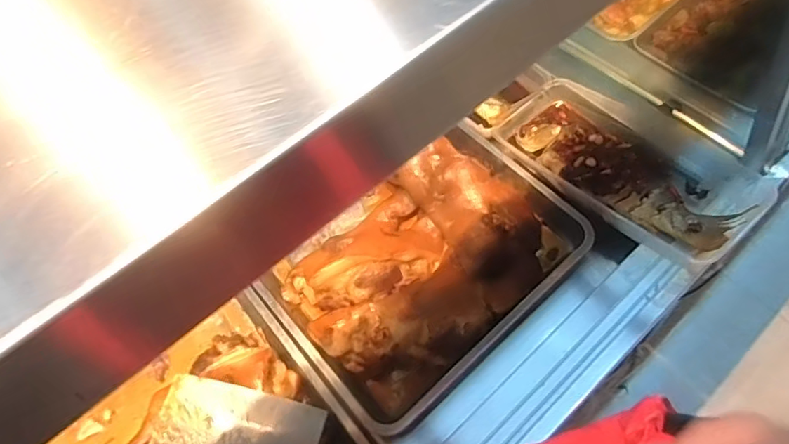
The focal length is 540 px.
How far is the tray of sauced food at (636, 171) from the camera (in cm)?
76.9
